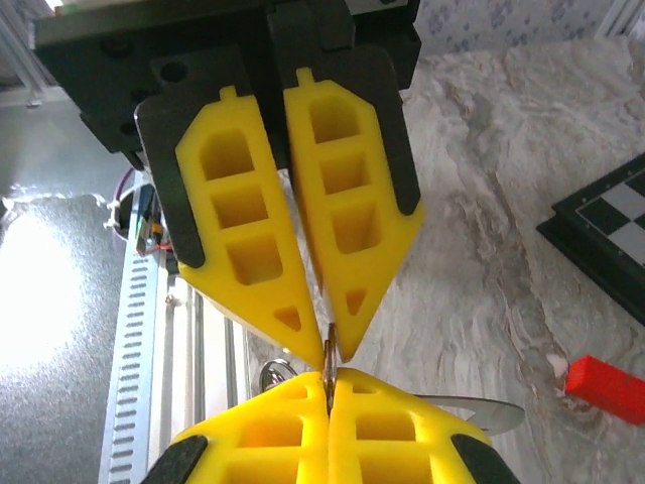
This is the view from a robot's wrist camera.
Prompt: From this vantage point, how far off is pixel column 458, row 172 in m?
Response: 0.512 m

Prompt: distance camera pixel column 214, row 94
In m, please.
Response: 0.087 m

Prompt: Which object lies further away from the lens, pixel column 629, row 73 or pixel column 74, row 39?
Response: pixel column 629, row 73

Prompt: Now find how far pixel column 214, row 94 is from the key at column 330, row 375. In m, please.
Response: 0.067 m

